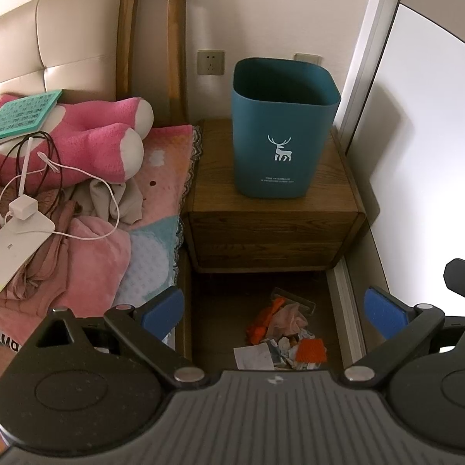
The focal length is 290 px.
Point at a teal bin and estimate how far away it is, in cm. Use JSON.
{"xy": [283, 127], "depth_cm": 54.3}
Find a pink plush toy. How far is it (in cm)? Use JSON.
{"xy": [96, 135], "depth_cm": 49.8}
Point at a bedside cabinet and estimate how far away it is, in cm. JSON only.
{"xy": [274, 209], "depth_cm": 75.2}
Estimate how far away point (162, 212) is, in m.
0.657
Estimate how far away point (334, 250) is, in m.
0.962
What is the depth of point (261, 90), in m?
0.683
